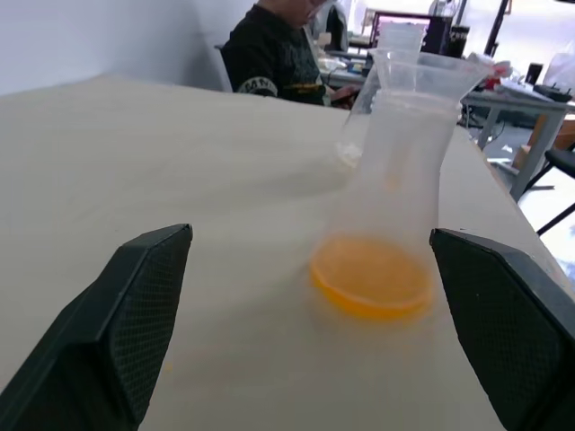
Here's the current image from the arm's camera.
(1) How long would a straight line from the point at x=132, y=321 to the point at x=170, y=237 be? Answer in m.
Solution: 0.026 meters
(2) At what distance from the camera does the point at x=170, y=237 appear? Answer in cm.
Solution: Estimated at 8.5 centimeters.
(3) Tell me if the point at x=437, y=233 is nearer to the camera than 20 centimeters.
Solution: yes
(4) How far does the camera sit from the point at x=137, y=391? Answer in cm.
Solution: 6.6 centimeters from the camera.
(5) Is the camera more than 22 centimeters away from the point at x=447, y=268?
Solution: no
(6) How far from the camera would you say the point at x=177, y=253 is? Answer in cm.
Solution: Roughly 9.0 centimeters.
